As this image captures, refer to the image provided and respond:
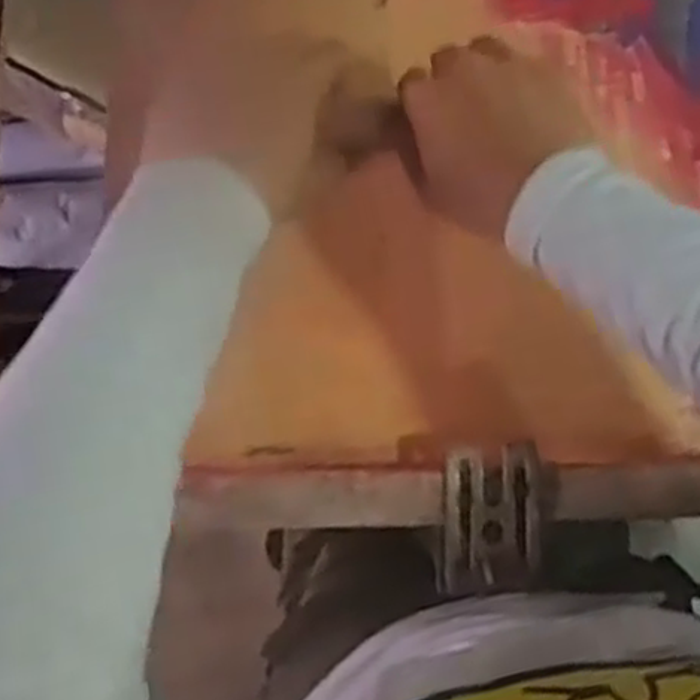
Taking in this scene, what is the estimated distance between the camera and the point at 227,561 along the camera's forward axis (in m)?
1.441

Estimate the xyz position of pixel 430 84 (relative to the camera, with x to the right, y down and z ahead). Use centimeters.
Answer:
(4.1, -13.4, 48.2)

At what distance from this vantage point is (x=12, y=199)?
134.9 centimetres

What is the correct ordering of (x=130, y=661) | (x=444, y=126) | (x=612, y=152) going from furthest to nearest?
(x=612, y=152), (x=444, y=126), (x=130, y=661)

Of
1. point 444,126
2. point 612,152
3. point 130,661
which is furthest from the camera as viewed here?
point 612,152

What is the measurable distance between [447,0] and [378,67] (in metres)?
0.067

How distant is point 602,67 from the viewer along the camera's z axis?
1.998 ft

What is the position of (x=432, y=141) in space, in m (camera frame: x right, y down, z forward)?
(0.041, -0.104, 0.478)

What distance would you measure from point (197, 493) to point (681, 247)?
1.019ft

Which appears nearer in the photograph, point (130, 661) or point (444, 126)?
point (130, 661)

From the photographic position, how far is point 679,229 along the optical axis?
0.418m

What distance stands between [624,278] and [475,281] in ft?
0.618

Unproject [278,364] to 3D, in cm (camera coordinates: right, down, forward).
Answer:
(-4.2, 0.7, 61.6)

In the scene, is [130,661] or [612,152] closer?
[130,661]

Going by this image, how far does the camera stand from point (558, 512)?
1.842 feet

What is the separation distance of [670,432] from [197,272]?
0.296 metres

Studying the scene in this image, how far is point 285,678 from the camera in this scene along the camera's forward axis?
0.780m

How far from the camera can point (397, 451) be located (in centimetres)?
60.2

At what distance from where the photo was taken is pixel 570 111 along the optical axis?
0.470m

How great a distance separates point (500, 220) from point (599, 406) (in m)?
0.179

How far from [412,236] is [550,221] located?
0.557 feet

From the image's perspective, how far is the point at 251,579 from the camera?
1.446 meters
